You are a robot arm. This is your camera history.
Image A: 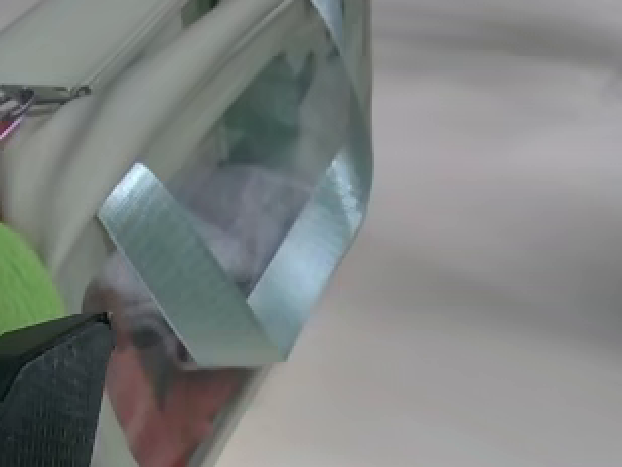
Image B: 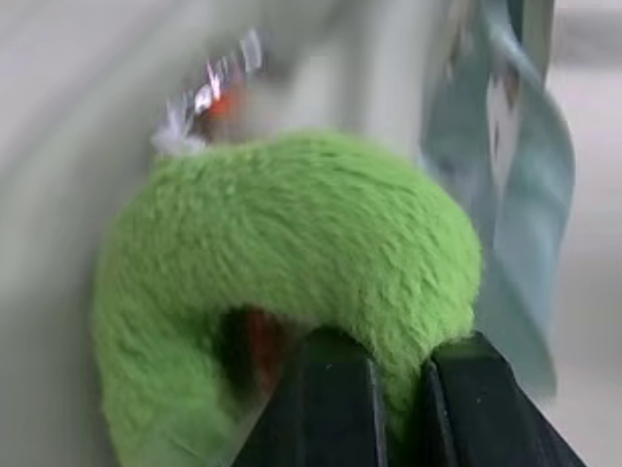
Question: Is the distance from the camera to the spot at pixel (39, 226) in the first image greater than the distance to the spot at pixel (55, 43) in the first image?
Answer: no

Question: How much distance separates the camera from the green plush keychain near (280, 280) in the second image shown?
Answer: 8.9 centimetres

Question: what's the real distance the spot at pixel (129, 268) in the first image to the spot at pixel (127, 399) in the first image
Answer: 4.4 centimetres

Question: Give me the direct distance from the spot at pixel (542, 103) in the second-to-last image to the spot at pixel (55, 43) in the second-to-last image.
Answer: 36.4 centimetres

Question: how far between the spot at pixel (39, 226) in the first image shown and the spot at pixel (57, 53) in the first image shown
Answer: 7.9 centimetres

